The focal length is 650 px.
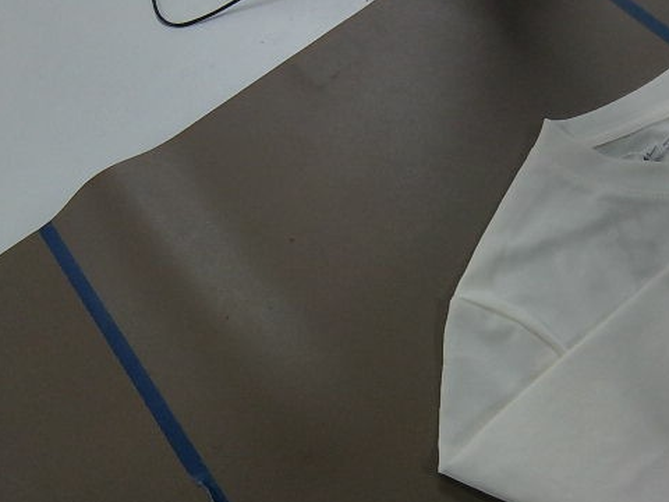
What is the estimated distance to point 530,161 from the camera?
1.318 ft

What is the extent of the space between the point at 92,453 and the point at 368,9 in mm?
346

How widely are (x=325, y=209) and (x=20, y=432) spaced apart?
0.22 m

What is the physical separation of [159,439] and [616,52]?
0.37m

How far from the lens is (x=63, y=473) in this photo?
0.36m

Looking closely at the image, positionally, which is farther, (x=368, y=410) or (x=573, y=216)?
(x=573, y=216)

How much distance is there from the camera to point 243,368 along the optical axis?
36.9 cm

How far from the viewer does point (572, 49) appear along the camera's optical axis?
0.43 meters

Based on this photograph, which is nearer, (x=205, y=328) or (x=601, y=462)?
(x=601, y=462)

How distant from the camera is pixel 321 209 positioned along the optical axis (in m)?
0.41

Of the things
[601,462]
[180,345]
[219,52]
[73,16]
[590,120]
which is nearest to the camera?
[601,462]

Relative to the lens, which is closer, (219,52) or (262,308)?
(262,308)

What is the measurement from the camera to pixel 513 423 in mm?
337

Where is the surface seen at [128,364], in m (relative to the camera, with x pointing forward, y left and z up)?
(0.378, 0.121, -0.067)

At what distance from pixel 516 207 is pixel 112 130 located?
0.37 meters

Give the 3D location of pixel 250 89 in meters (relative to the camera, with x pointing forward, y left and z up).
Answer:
(0.453, 0.058, 0.111)

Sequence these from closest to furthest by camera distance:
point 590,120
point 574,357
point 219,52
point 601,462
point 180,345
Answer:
point 601,462
point 574,357
point 180,345
point 590,120
point 219,52

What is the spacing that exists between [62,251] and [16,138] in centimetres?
23.5

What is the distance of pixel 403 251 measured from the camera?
38.9 cm

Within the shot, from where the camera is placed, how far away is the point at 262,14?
2.041 feet

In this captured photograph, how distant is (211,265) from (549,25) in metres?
0.28

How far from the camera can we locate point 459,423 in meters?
0.34

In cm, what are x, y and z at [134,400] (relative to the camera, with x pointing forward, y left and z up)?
(36.9, 11.5, -8.6)
